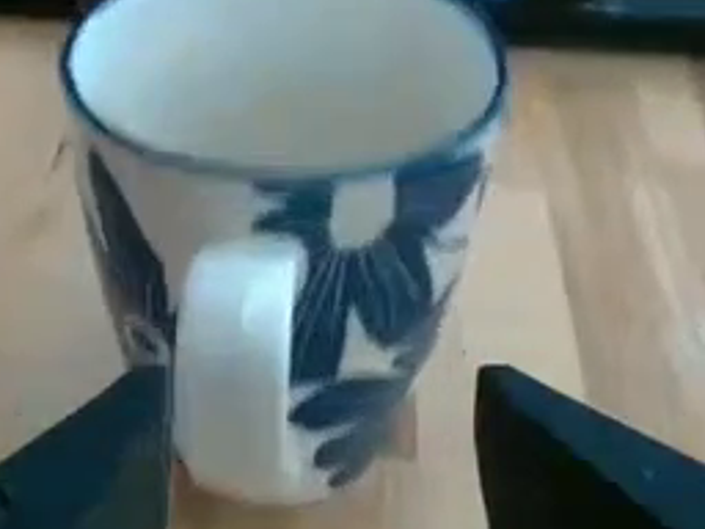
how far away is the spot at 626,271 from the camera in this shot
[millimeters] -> 293
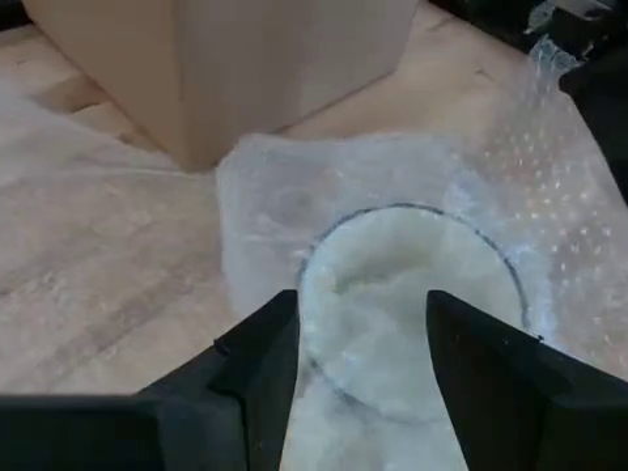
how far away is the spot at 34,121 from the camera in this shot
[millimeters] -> 341
